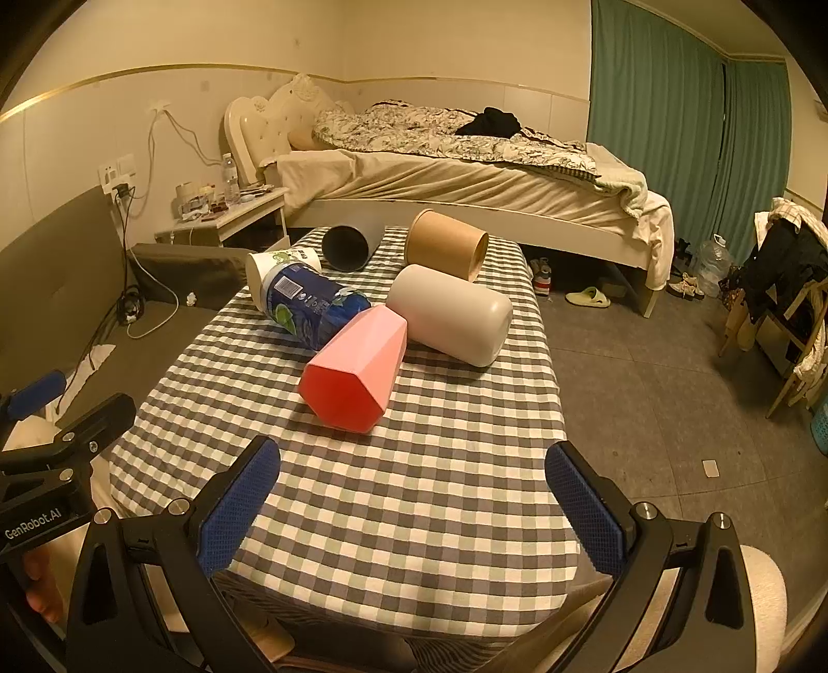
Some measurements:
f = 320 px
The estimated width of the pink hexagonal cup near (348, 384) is six centimetres.
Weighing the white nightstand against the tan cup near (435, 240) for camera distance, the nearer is the tan cup.
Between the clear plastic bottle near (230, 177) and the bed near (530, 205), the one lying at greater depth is the bed.
